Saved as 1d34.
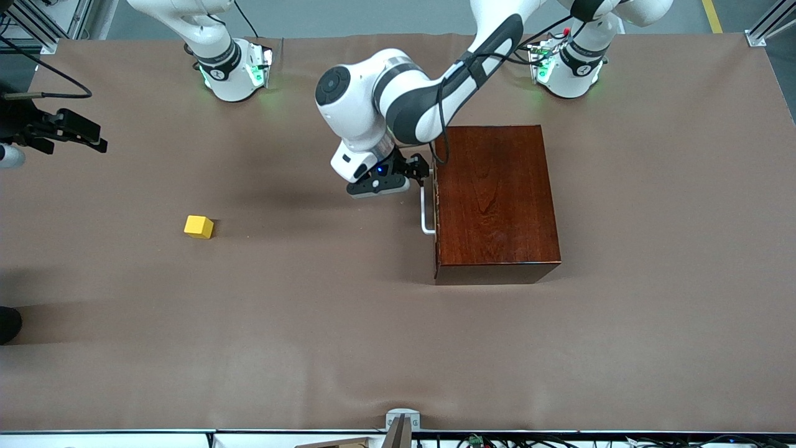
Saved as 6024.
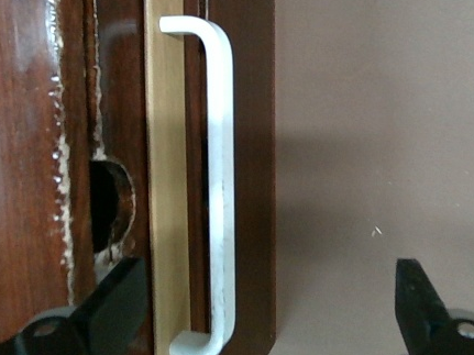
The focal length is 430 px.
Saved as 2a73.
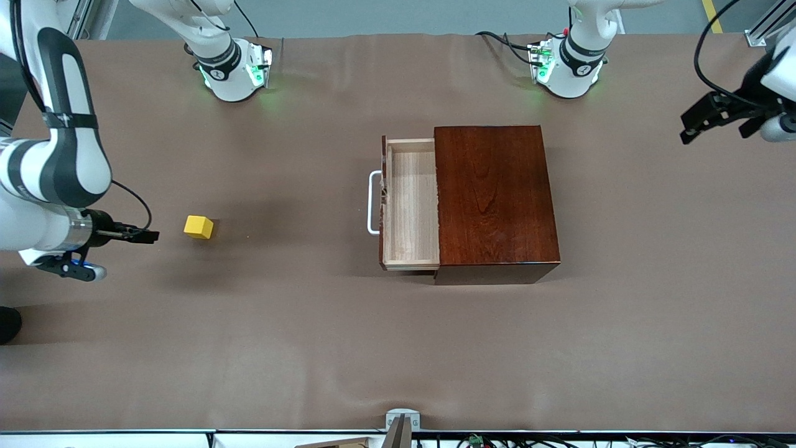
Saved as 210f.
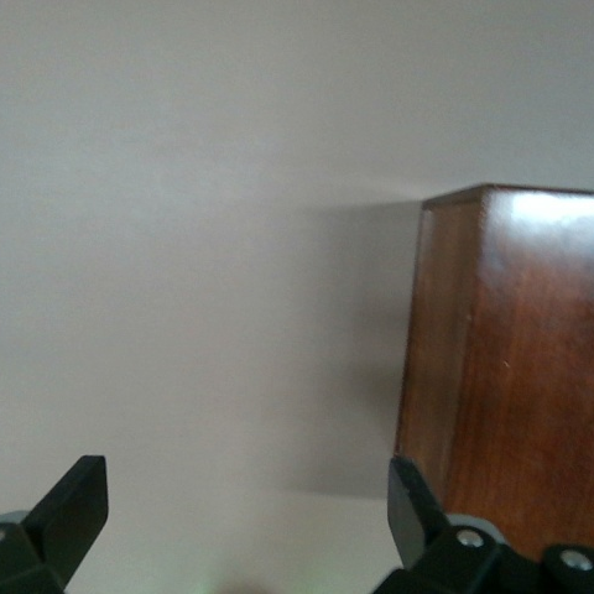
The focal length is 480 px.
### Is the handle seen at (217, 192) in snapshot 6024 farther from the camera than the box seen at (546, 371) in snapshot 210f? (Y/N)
N

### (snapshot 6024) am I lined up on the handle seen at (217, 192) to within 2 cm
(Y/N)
N

